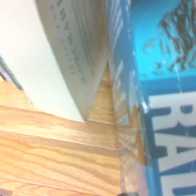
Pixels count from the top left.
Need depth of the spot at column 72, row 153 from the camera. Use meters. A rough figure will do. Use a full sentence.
Relative to the camera, the spot at column 72, row 153 sits at a depth of 0.52 meters.
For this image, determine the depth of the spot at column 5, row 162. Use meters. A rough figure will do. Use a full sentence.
In this image, the depth of the spot at column 5, row 162 is roughly 0.49 meters.
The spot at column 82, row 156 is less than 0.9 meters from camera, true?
yes
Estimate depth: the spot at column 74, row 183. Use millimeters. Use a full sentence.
In camera coordinates, the spot at column 74, row 183 has a depth of 490 millimeters.
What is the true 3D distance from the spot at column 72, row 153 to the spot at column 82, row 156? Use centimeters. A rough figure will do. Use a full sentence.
A string stretched from the spot at column 72, row 153 to the spot at column 82, row 156 would measure 2 centimeters.
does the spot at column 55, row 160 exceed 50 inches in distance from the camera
no
